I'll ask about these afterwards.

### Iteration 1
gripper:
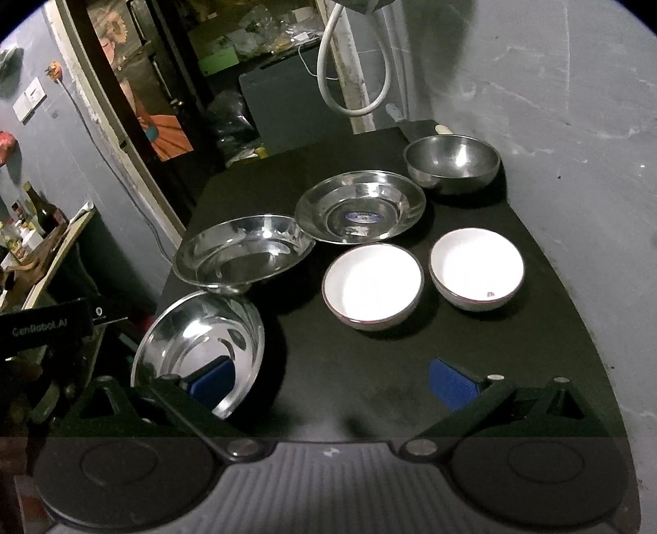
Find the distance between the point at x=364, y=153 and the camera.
469mm.

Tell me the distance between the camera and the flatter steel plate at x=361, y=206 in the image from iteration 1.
369mm.

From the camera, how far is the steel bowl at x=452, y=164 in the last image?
349mm.


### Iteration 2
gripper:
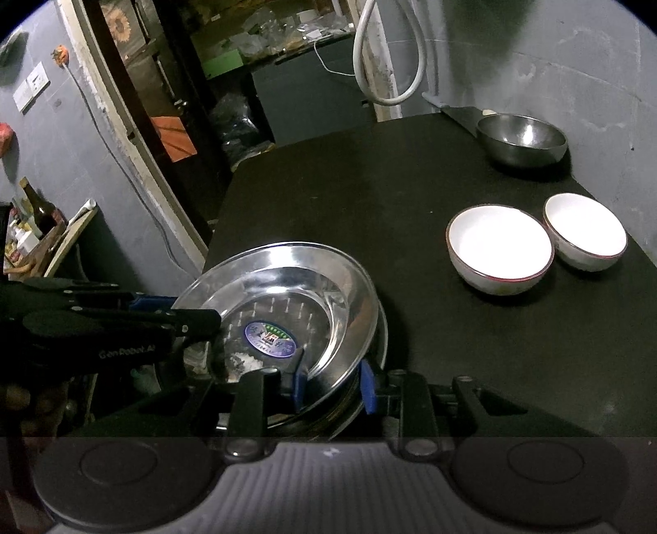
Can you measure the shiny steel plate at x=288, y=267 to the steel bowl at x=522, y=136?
346mm.

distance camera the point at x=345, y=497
42mm.

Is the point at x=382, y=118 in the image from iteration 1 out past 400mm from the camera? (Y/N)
Y.

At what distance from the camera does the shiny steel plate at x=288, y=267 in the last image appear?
214mm.


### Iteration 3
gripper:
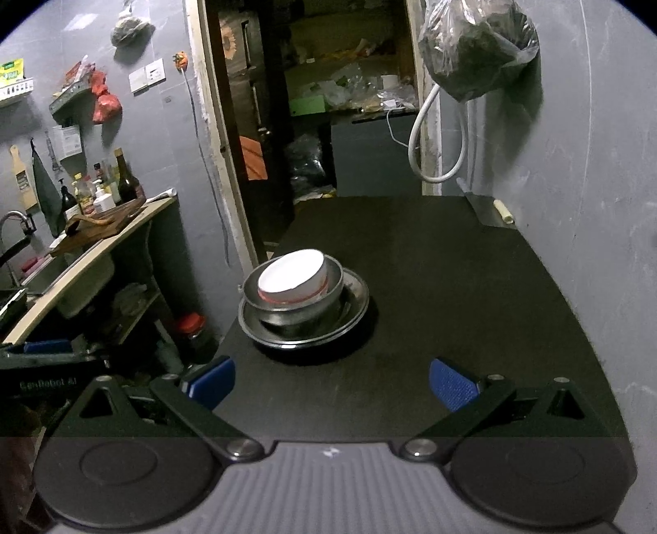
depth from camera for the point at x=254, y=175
1736mm.

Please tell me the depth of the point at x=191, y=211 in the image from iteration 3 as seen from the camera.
1075mm.

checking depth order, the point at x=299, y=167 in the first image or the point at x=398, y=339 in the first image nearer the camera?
The point at x=398, y=339 in the first image.


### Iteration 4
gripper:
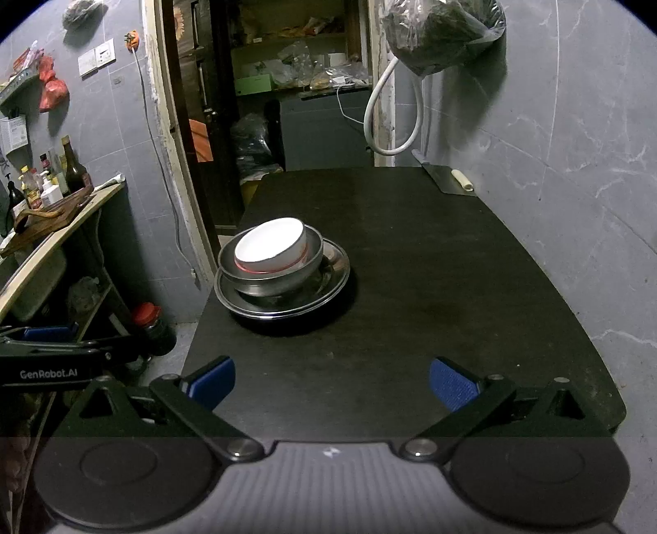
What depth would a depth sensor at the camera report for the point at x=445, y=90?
614mm.

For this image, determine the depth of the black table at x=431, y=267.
393mm.

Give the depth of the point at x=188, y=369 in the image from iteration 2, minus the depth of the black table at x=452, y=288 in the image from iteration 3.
-233mm.

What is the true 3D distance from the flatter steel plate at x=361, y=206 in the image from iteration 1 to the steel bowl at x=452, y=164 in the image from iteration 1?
132mm.

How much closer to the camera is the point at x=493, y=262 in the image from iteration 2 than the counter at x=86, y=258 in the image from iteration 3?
484mm.

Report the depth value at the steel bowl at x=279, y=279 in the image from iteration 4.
307mm.

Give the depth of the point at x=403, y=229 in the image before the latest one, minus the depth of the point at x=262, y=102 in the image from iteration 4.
-1143mm.

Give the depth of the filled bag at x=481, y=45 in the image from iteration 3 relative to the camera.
322mm.

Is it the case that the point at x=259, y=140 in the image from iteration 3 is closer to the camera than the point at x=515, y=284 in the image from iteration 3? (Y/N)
N.

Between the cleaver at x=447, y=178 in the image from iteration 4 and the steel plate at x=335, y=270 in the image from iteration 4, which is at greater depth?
The cleaver.

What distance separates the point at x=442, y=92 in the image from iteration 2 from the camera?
573mm.

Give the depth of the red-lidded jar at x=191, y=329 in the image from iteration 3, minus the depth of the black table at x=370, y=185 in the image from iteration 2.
876mm.

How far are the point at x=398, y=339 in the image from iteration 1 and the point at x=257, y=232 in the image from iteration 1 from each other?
213mm.

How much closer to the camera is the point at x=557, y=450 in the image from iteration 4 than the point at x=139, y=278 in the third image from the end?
935mm.

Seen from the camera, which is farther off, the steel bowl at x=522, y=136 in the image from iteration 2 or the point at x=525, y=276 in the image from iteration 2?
The steel bowl at x=522, y=136 in the image from iteration 2.

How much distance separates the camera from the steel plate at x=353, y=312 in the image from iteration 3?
346mm.

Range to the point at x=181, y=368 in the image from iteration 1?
272mm.

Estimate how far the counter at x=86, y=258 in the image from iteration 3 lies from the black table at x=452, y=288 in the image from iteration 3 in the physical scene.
946mm.

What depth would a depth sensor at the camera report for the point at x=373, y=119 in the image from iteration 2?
1039mm.

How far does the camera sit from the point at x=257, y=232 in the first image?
358mm.

